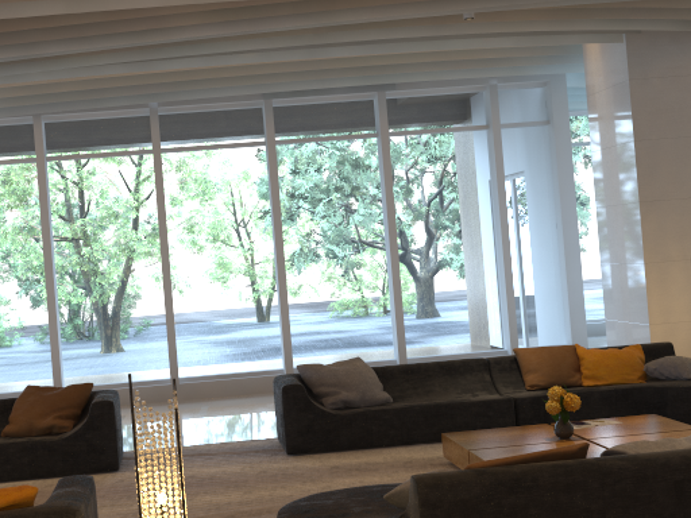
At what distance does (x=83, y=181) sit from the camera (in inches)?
559

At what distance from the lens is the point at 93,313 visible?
14.2 meters

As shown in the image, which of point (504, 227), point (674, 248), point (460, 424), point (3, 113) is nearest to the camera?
point (460, 424)

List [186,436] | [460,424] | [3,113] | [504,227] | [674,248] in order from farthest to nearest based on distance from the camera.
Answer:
[504,227] > [3,113] > [674,248] > [186,436] > [460,424]

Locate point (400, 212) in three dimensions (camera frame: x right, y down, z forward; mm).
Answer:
(662, -573, 14755)

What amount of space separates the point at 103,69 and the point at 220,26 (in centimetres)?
201

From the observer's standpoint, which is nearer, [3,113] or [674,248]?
[674,248]

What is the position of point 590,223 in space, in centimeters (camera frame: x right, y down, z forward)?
(383, -57, 1913)

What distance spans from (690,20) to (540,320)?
4423 millimetres

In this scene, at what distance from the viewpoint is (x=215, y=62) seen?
1148cm

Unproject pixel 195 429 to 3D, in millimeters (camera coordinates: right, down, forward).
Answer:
(-1464, 1658, 11572)

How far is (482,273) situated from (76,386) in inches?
252

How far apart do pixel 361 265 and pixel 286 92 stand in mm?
2286

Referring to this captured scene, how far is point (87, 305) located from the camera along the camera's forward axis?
14.2 m

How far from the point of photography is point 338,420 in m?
9.59

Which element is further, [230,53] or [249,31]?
[230,53]

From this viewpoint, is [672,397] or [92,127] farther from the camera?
[92,127]

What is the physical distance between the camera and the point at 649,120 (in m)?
12.4

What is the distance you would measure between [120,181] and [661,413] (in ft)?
23.6

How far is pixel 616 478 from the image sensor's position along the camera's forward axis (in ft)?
17.8

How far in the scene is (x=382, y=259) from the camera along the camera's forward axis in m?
14.7

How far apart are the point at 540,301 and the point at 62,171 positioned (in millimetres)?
6058

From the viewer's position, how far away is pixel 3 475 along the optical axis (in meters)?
9.21
